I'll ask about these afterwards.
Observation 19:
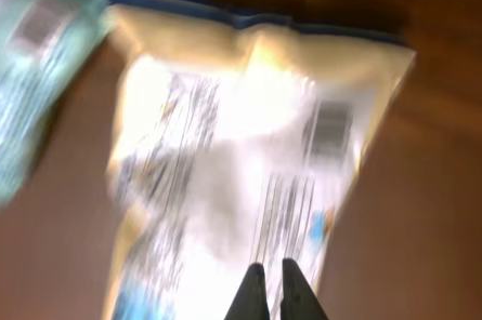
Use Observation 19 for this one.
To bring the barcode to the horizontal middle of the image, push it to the right.
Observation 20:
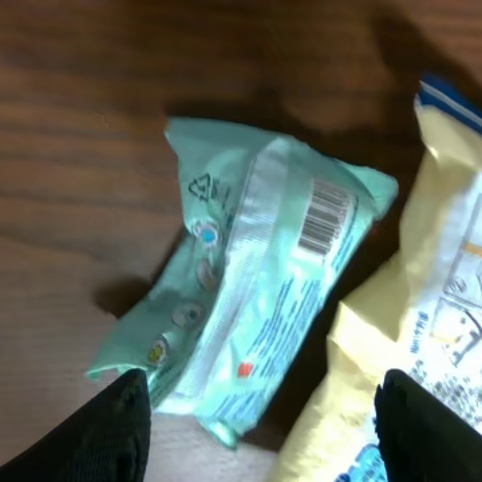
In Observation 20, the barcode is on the right.
